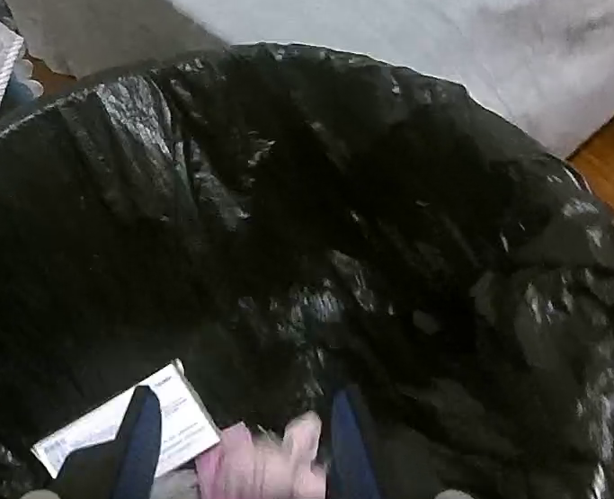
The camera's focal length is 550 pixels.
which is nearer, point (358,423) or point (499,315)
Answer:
That would be point (358,423).
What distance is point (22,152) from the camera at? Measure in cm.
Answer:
That's 26.1 cm.
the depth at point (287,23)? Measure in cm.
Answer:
41.6 cm, roughly.
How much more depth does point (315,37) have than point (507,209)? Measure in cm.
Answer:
Around 19.0 cm, I think.
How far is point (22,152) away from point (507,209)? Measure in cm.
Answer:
Close to 23.9 cm.
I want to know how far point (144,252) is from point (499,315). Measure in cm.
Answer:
Close to 19.5 cm.
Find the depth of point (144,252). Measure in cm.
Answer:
Estimated at 29.9 cm.
